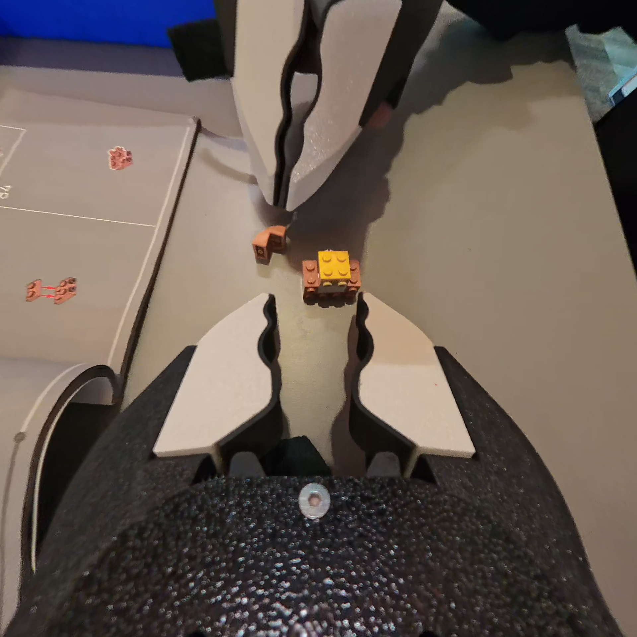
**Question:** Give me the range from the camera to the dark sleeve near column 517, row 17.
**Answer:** The depth is 23.4 cm.

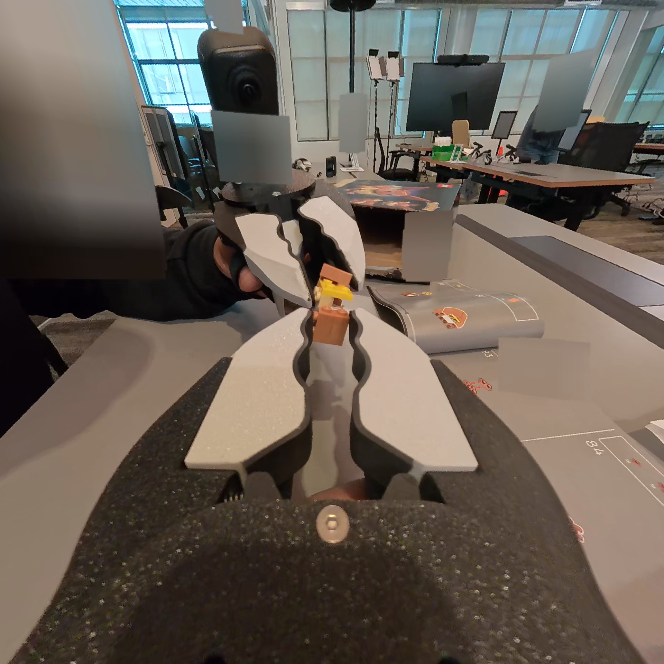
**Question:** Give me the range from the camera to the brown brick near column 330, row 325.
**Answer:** The depth is 13.8 cm.

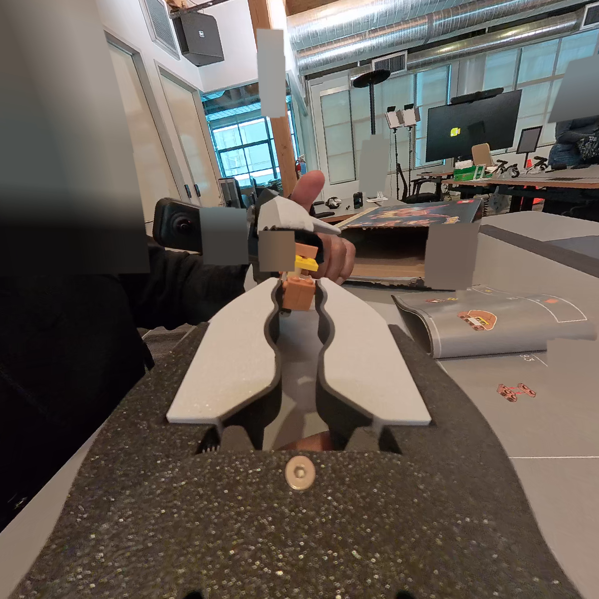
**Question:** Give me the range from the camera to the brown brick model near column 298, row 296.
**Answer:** The depth is 13.7 cm.

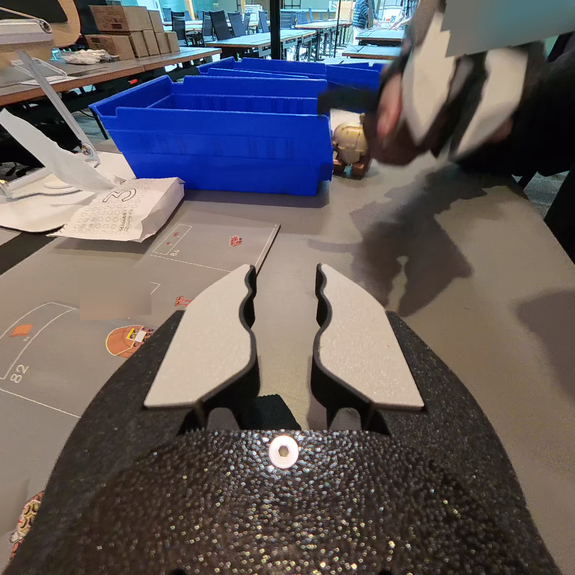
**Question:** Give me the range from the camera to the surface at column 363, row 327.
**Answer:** The depth is 8.5 cm.

